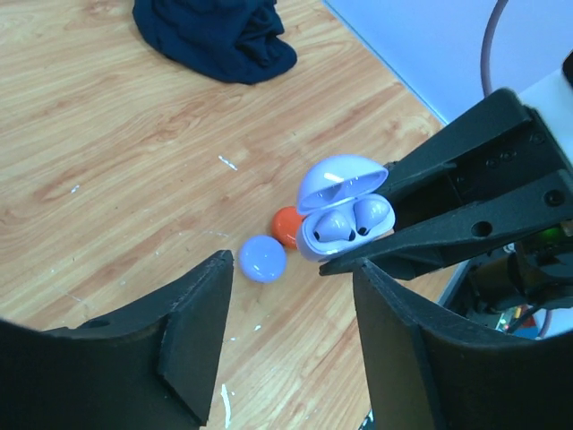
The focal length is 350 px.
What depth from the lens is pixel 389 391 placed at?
89 mm

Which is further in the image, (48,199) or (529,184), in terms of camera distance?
(48,199)

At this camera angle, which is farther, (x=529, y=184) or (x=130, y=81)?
(x=130, y=81)

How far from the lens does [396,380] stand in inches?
3.30

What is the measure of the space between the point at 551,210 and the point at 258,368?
0.264 metres

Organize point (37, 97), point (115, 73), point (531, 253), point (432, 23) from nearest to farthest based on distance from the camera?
point (531, 253) < point (37, 97) < point (115, 73) < point (432, 23)

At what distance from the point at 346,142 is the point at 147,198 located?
279 mm

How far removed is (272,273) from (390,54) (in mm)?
556

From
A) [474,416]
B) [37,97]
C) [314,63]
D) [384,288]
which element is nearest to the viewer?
[474,416]

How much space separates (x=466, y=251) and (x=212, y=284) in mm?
145

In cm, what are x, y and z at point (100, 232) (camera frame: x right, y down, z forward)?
(-17.7, 1.3, 32.0)

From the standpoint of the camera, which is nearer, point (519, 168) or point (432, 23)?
point (519, 168)

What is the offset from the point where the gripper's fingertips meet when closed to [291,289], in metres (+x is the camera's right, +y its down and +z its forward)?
(0.000, 0.057, 0.219)

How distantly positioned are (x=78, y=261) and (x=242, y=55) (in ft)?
1.008

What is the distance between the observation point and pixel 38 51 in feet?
1.225

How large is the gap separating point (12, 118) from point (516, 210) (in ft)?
1.386

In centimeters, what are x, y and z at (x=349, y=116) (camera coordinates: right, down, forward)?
(8.6, -15.2, 52.1)

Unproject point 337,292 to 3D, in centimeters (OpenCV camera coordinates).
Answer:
(5.1, 8.2, 38.8)

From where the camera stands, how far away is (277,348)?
336mm

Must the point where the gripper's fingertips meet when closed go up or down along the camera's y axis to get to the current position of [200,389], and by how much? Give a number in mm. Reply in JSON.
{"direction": "down", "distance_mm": 33}

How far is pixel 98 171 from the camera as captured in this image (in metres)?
0.343

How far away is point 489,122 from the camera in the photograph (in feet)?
0.567

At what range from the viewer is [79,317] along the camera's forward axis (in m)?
0.286

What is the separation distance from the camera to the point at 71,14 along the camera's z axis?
410 millimetres

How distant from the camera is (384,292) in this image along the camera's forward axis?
9.9 cm

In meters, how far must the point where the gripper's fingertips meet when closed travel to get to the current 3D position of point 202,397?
0.062

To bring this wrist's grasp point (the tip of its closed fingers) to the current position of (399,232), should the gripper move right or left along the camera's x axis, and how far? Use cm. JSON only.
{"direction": "right", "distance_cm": 5.4}
